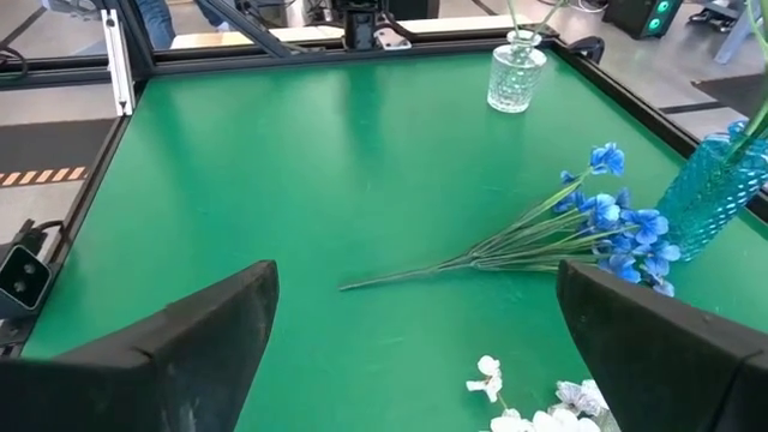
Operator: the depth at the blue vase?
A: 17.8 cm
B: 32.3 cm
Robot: B: 32.3 cm
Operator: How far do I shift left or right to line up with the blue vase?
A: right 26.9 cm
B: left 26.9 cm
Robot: A: right 26.9 cm
